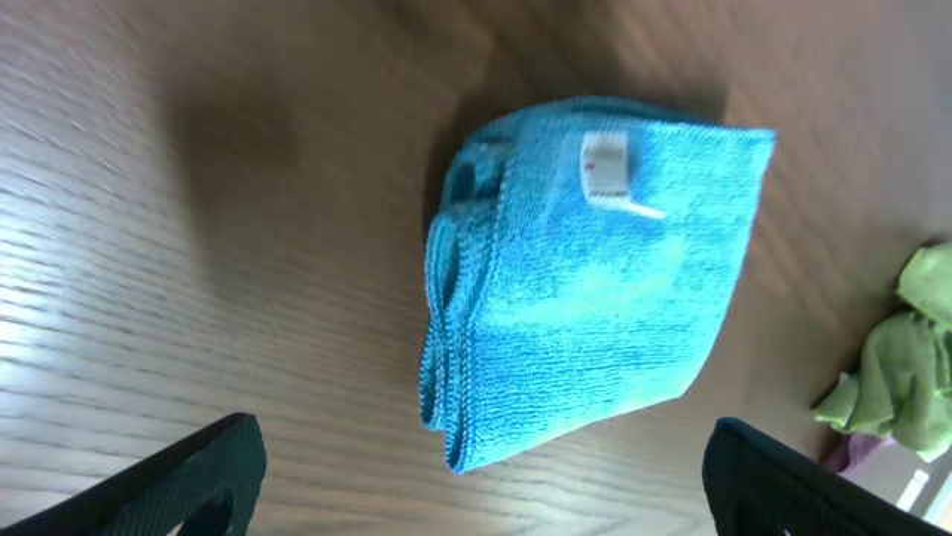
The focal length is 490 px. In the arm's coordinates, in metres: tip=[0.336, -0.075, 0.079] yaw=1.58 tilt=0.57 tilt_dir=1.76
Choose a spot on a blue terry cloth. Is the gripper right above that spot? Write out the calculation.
Blue terry cloth: pixel (580, 289)
Where the gripper would land: (336, 286)
Gap right in the image ~ 0.071 m
Gap up in the image ~ 0.000 m
Image right, in the arm's axes = (cos(yaw), sin(yaw)) = (cos(1.58), sin(1.58)) = (-0.009, 1.000)
Image up, in the arm's axes = (-sin(yaw), cos(yaw)) = (-1.000, -0.009)
Move = gap right * image right + gap up * image up = 0.071 * (-0.009, 1.000) + 0.000 * (-1.000, -0.009) = (-0.001, 0.071) m
New position = tip + move = (0.336, -0.075) + (-0.001, 0.071) = (0.335, -0.004) m
Length of the move = sqrt((-0.001)**2 + 0.071**2) = 0.071 m
Lined up (within 0.02 m)? 0.071 >= 0.02, so no
